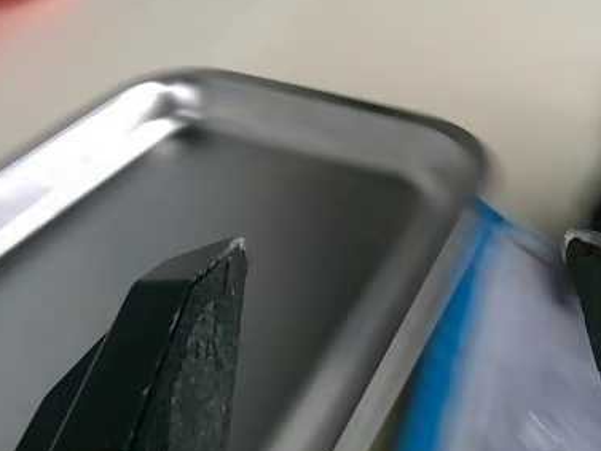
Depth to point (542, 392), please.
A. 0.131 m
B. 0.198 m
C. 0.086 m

B. 0.198 m

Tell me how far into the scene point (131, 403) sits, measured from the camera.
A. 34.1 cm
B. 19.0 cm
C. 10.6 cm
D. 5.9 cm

D. 5.9 cm

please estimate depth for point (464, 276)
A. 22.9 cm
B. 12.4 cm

A. 22.9 cm

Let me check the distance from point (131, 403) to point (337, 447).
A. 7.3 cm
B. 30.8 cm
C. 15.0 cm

C. 15.0 cm

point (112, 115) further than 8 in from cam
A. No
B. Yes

B. Yes

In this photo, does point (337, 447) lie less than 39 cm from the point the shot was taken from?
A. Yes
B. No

A. Yes

